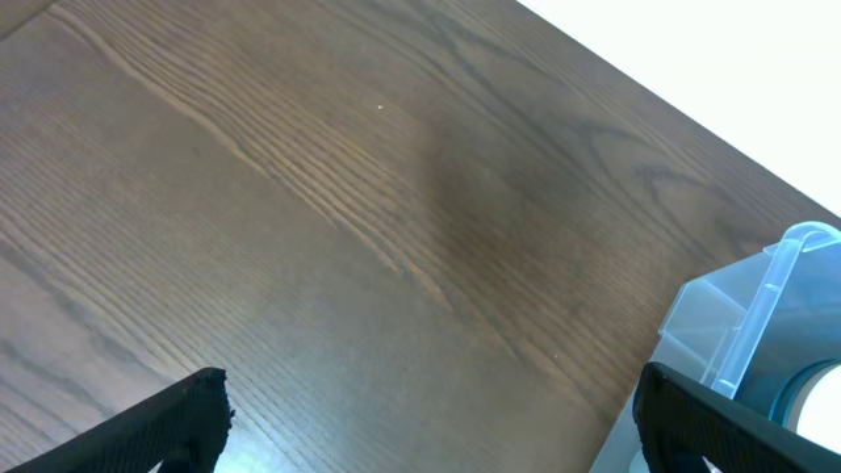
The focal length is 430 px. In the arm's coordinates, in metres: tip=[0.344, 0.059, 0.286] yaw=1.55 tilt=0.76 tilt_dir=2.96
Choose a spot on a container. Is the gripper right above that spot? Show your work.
Container: at (752, 326)
Going straight down, the gripper lands at: (370, 371)
Gap right in the image ≈ 0.253 m
Gap up in the image ≈ 0.032 m
Image right, in the arm's axes = (cos(yaw), sin(yaw)) = (cos(1.55), sin(1.55)) = (0.021, 1.000)
Image up, in the arm's axes = (-sin(yaw), cos(yaw)) = (-1.000, 0.021)
Move = gap right * image right + gap up * image up = 0.253 * (0.021, 1.000) + 0.032 * (-1.000, 0.021) = (-0.027, 0.254) m
Goal = tip + move = (0.344, 0.059) + (-0.027, 0.254) = (0.317, 0.313) m
Length of the move = sqrt((-0.027)^2 + 0.254^2) = 0.255 m
Lined up (within 0.02 m)? 0.255 >= 0.02, so no
